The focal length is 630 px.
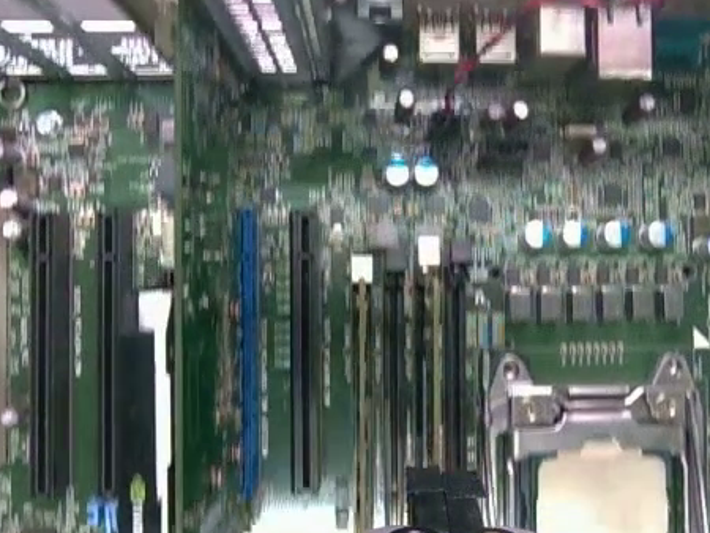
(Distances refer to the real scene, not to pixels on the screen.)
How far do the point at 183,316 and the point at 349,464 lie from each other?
0.092 m

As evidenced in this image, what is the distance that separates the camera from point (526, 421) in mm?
202

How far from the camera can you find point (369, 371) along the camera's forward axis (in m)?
0.206

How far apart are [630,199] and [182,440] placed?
15.9 centimetres

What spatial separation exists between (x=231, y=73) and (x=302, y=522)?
0.468ft

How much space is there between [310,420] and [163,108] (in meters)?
0.113

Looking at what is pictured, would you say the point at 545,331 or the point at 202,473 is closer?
the point at 202,473

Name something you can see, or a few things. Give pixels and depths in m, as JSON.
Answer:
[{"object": "ram", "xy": [437, 360], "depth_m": 0.205}]

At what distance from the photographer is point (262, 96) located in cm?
21.0

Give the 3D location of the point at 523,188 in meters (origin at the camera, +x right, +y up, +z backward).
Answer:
(0.057, 0.026, -0.207)

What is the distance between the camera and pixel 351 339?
0.207 meters

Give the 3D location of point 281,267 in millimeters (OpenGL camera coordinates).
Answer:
(-24, 0, -208)

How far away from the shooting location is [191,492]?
0.144 metres

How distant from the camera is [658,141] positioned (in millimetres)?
207

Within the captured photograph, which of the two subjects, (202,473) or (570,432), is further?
(570,432)

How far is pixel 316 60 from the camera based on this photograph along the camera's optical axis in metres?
0.188

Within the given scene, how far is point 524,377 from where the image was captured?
205 millimetres
